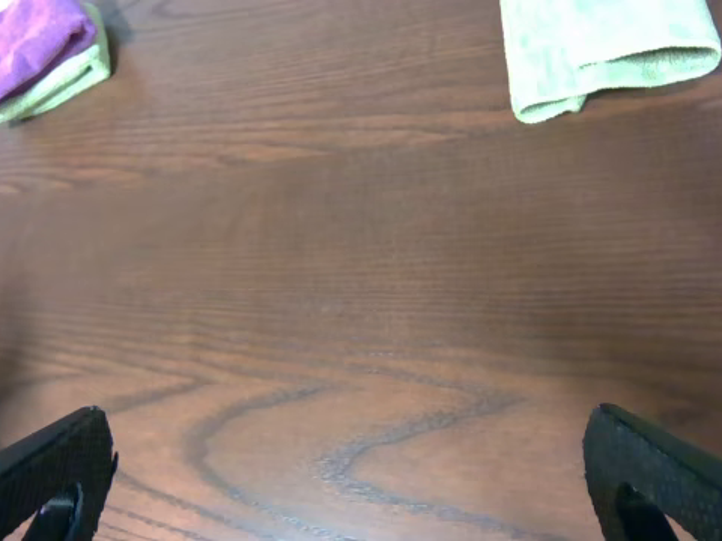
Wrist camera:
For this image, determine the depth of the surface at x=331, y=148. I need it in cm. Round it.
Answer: It's about 38 cm away.
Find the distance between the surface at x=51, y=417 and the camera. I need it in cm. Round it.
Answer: About 36 cm.
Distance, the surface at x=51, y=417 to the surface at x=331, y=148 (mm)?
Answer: roughly 296 mm
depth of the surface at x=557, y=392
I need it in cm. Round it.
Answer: The camera is 26 cm from the surface at x=557, y=392.
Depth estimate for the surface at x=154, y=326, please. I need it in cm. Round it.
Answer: The surface at x=154, y=326 sits about 36 cm away.
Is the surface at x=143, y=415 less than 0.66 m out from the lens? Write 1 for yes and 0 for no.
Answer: 1
